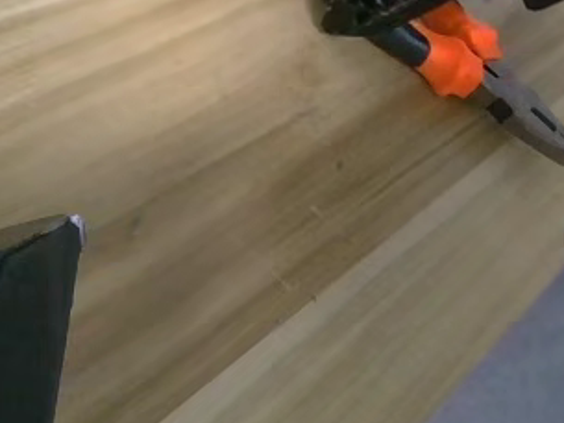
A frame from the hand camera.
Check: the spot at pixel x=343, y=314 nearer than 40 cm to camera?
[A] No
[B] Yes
[B] Yes

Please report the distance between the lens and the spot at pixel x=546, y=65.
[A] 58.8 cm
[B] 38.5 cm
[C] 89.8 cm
[B] 38.5 cm

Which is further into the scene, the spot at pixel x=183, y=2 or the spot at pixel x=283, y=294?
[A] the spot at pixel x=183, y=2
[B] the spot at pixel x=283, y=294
[A] the spot at pixel x=183, y=2

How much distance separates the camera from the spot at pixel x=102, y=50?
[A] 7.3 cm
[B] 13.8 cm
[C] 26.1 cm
[C] 26.1 cm

